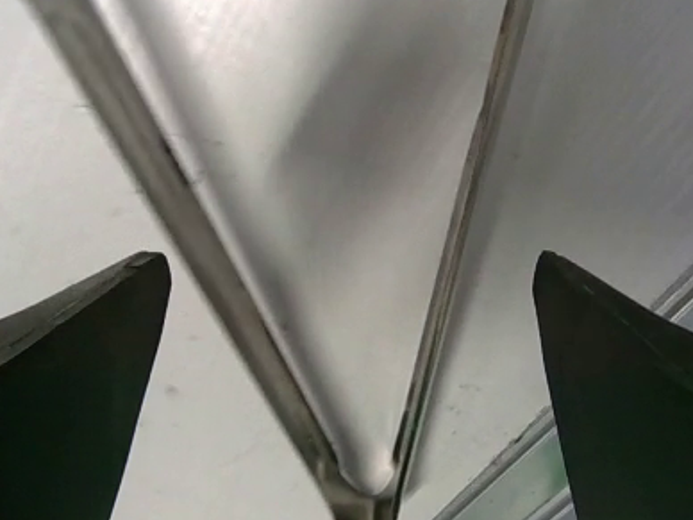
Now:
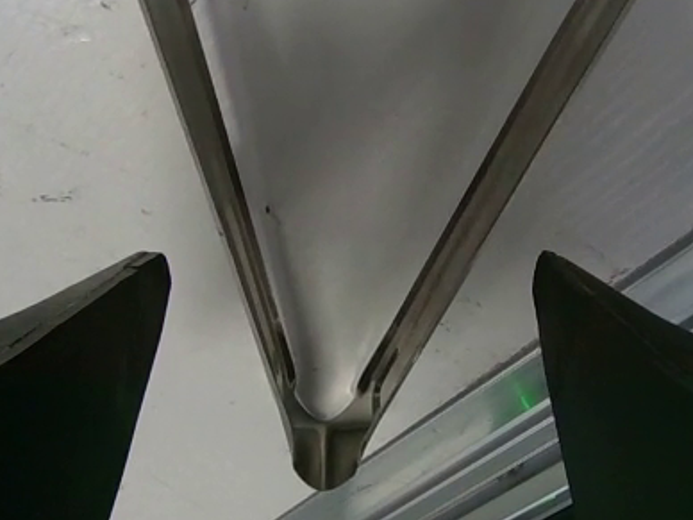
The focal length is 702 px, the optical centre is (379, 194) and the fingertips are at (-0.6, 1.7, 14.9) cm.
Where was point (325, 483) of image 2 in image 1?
out of view
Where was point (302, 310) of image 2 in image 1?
[332, 401]
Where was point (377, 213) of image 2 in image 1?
[373, 316]
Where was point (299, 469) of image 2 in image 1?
out of view
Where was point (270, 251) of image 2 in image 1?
[294, 358]
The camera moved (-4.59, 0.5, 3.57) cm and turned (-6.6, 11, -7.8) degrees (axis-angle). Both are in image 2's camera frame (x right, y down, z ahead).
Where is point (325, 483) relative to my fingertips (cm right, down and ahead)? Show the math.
Match in image 1: out of view, so can't triangulate
Depth: about 21.3 cm
Right of the camera = (x - centre x) * depth / focal length = (325 - 379) * 21.3 / 702 = -1.6 cm
Down from the camera = (y - centre y) * depth / focal length = (483 - 194) * 21.3 / 702 = 8.8 cm
From the fingertips = (right, down, depth) - fingertips = (-1.6, 8.8, 21.3) - (-0.6, 1.7, 14.9) = (-1.0, 7.1, 6.4) cm
Would the fingertips close on that exact spot? no
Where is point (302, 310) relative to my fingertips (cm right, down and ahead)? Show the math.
Match in image 1: (332, 401)
Lens distortion: small
Corrected for the turn = (332, 401) rotated by (6.6, -11, 7.8) degrees = (174, 304)
Shift in x = 174 - 302 = -128 px
Pixels from centre = 174 - 379 = -205 px
Depth = (focal length * move right - pixels from centre * move ahead) / shift = (702 * (-4.59) - (-205) * 3.57) / (-128) = (-3222.18 - (-731.85)) / (-128) = -2490.33 / (-128) = 19.5 cm
Right of the camera = (x - centre x) * depth / focal length = (302 - 379) * 19.5 / 702 = -2.1 cm
Down from the camera = (y - centre y) * depth / focal length = (310 - 194) * 19.5 / 702 = 3.2 cm
From the fingertips = (right, down, depth) - fingertips = (-2.1, 3.2, 19.5) - (-0.6, 1.7, 14.9) = (-1.5, 1.5, 4.6) cm
Would the fingertips close on that exact spot? no
